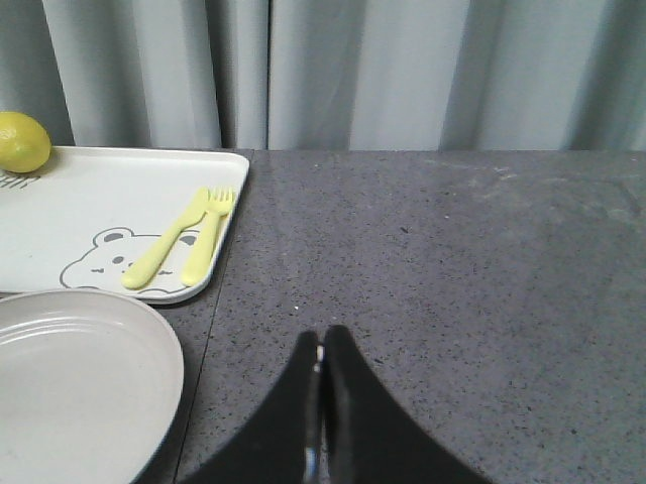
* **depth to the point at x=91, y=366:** 33.9 cm
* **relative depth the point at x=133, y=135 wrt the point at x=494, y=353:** 31.7 cm
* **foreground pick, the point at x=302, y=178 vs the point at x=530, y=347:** the point at x=530, y=347
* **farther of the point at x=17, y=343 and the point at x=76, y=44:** the point at x=76, y=44
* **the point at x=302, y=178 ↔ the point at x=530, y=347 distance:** 31.2 cm
